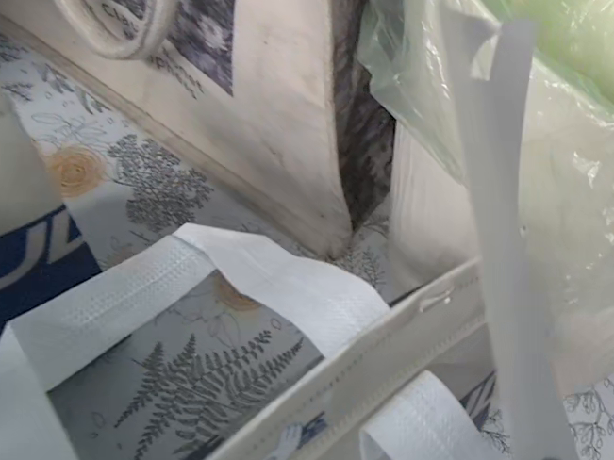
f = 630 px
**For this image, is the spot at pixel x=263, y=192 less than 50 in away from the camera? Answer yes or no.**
yes

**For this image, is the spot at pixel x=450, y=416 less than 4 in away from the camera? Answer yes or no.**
no

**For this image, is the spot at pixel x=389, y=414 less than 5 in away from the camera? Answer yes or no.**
no

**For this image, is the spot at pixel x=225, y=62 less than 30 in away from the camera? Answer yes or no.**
yes

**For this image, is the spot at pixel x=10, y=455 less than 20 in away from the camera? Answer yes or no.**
yes

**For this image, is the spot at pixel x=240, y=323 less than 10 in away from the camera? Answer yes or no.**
no

